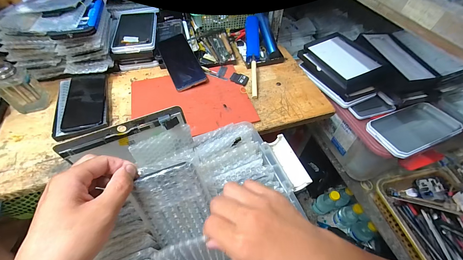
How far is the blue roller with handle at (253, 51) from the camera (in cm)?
53.0
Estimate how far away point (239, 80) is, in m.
0.51
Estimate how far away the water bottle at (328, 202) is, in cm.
83.5
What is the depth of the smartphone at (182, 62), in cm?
51.3
